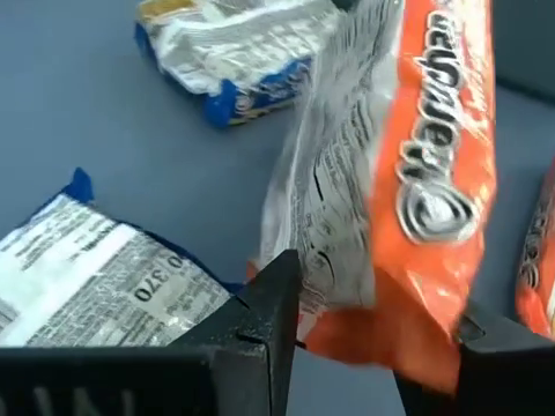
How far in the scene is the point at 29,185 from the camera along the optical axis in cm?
18.3

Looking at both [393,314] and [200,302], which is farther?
[200,302]

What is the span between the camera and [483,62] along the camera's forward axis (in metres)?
0.079

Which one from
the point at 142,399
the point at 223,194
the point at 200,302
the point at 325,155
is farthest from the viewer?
the point at 223,194

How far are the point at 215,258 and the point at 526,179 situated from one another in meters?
0.179

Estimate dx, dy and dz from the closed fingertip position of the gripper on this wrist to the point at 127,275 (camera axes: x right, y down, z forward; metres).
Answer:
(-0.069, 0.004, 0.020)

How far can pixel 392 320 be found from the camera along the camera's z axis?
6.6cm

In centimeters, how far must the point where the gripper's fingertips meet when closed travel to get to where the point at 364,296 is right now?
3.7

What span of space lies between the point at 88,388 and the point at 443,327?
52 mm

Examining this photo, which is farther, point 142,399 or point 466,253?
point 466,253

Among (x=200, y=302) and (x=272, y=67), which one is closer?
(x=200, y=302)

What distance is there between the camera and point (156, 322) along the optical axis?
12.1 cm

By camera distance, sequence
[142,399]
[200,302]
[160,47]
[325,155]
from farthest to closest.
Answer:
[160,47]
[200,302]
[325,155]
[142,399]

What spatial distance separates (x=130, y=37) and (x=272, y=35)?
10.3 centimetres

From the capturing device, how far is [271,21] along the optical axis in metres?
0.230

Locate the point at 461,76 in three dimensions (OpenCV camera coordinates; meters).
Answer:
(0.039, -0.028, 0.076)

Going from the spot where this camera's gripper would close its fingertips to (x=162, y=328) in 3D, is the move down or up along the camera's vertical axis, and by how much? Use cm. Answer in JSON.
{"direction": "down", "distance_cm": 1.9}

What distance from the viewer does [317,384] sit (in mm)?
138

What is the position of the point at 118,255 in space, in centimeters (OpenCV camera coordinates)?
(-5.3, 1.6, 13.2)

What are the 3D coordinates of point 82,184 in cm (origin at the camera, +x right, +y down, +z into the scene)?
(-7.6, -0.9, 15.5)

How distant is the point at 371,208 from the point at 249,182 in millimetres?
128

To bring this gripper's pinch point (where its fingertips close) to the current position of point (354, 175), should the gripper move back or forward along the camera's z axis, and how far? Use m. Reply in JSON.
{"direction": "back", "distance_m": 0.034}

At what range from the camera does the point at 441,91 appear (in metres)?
0.074

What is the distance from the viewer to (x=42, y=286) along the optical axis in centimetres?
12.4

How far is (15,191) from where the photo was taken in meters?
0.180

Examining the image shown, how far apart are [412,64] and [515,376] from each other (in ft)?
0.200

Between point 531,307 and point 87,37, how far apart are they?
0.292 metres
